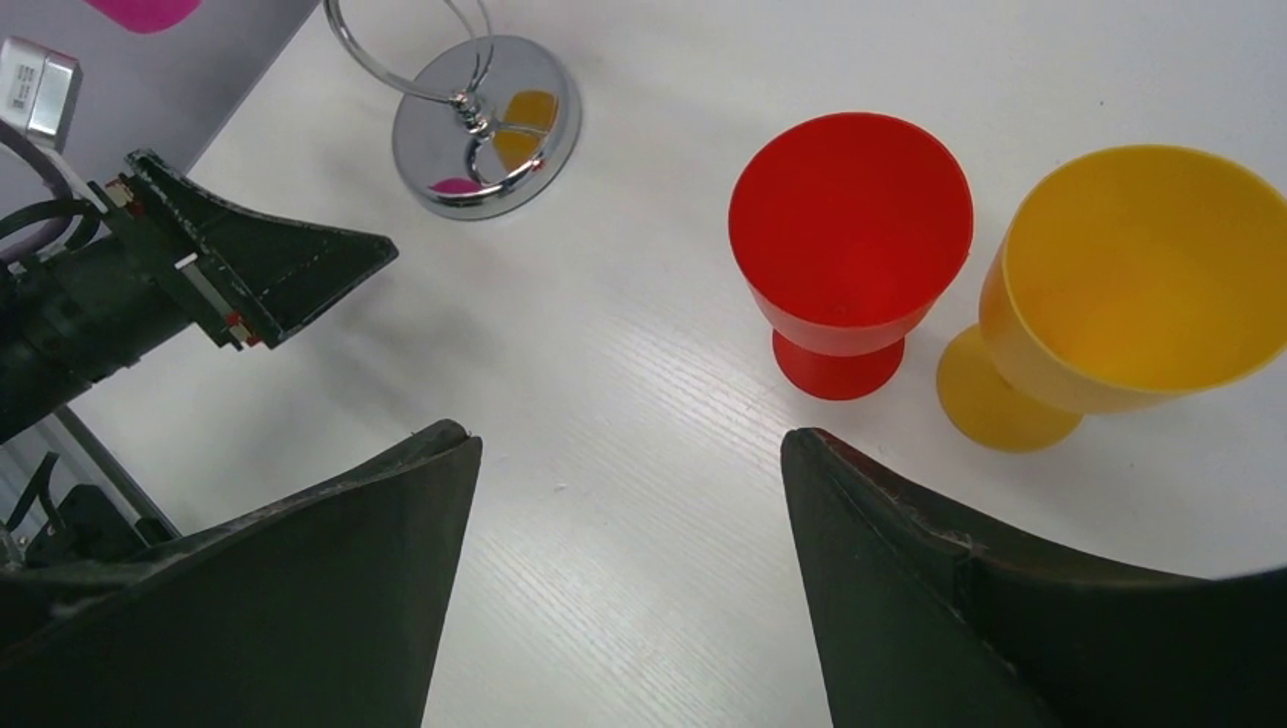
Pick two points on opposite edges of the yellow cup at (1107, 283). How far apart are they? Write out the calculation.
Physical size: about 8.2 cm
Edge pixels: (1065, 164), (1149, 403)
Size in pixels = sqrt((1149 - 1065)^2 + (403 - 164)^2) = 253 px
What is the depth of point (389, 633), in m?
0.100
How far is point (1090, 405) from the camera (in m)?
0.228
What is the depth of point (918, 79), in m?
0.415
